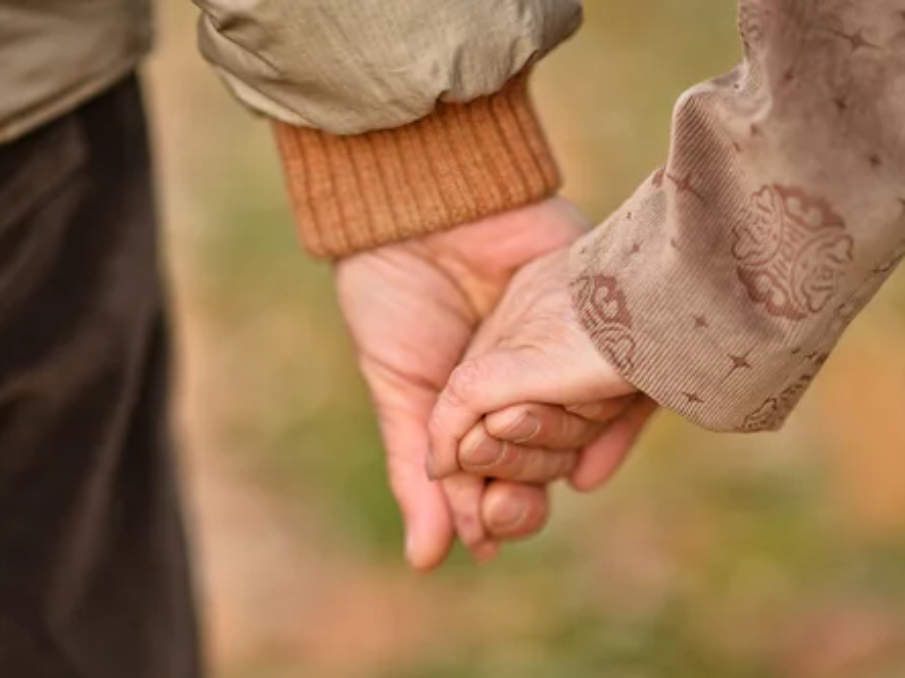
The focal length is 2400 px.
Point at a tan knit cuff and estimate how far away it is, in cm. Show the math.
Location: (417, 172)
Endpoints: (293, 201), (546, 143)
Span in the image = sqrt((546 - 293)^2 + (201 - 143)^2) = 260 px
Actual span: about 9.0 cm
Depth = focal length * actual span / span in the image = 2400 * 9.0 / 260 = 83.1 cm
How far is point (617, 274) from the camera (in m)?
0.744
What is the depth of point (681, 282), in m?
0.724
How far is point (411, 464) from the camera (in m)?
0.862
